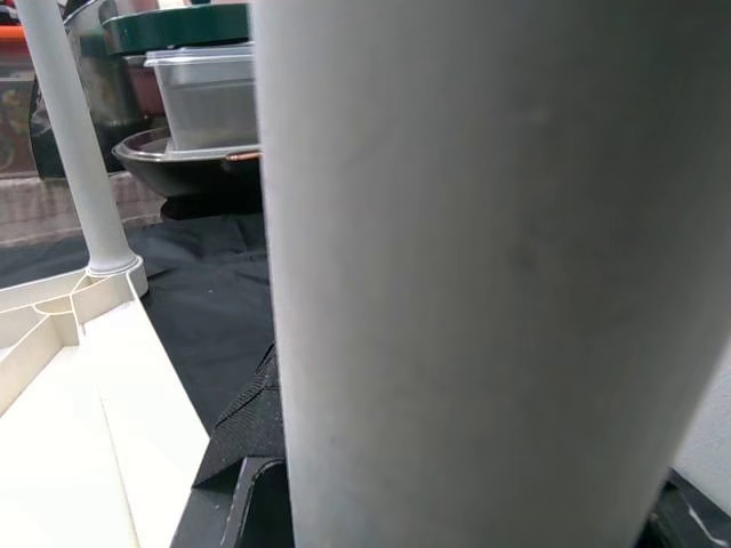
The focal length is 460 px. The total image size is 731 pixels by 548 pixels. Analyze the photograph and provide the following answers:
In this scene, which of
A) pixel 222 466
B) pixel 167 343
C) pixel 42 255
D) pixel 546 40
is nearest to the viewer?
pixel 546 40

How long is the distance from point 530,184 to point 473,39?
1.3 cm

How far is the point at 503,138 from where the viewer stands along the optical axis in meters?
0.040

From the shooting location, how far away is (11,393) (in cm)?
33.7

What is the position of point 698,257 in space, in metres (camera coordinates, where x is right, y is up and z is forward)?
(0.033, 0.001, 0.045)

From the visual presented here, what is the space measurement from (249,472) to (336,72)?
0.053 m

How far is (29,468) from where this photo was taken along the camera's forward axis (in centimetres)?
28.5

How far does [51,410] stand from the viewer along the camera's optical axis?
1.080 feet

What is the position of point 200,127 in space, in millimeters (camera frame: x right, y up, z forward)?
(-238, 204, 664)

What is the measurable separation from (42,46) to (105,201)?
0.441ft

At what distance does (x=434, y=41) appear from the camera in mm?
38

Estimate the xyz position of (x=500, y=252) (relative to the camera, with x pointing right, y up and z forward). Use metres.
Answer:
(0.013, 0.001, 0.043)

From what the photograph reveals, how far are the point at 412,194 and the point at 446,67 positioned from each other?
0.036 ft

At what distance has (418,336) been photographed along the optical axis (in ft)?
0.157

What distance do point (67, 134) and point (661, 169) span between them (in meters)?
0.480

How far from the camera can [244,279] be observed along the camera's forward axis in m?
0.492

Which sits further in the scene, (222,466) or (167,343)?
(167,343)

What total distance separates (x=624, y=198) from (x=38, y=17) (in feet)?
1.591

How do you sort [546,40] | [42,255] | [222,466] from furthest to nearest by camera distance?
[42,255], [222,466], [546,40]

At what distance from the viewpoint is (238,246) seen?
565 mm

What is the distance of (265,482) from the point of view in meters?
0.064

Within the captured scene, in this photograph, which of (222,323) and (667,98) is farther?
(222,323)
